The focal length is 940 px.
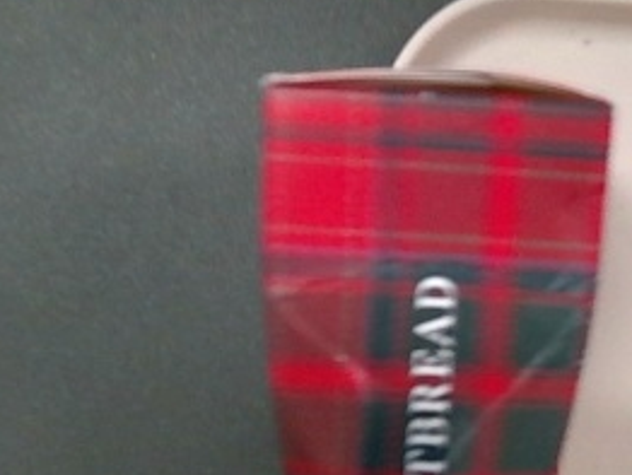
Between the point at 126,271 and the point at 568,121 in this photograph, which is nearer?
the point at 568,121

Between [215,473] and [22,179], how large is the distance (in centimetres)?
8.0

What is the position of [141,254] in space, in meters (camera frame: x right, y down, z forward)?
(-0.039, 0.005, 0.228)

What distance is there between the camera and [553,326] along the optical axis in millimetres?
95

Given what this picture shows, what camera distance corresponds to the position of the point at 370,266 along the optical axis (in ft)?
0.308

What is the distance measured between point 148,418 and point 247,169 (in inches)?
2.47

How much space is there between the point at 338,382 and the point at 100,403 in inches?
5.66

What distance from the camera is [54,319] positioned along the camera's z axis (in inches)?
9.06

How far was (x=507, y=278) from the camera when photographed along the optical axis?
9.4 cm

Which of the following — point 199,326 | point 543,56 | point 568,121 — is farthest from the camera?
point 199,326

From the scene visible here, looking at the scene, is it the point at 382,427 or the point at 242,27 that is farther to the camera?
the point at 242,27

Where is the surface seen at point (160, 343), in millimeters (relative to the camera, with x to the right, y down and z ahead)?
(-36, 25, 227)

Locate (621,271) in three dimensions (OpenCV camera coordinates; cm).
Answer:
(6.8, 0.7, 20.2)

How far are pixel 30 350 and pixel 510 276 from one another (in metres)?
0.162

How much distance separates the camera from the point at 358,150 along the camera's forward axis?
93 millimetres

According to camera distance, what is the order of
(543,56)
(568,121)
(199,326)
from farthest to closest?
(199,326) → (543,56) → (568,121)

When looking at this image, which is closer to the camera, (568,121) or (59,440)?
(568,121)

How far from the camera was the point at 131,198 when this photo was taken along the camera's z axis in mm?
229

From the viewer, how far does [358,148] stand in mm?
93

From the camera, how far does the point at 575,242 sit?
0.308 feet

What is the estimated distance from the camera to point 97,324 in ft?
0.751

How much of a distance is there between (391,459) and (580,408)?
117 millimetres

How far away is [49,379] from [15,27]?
80 mm
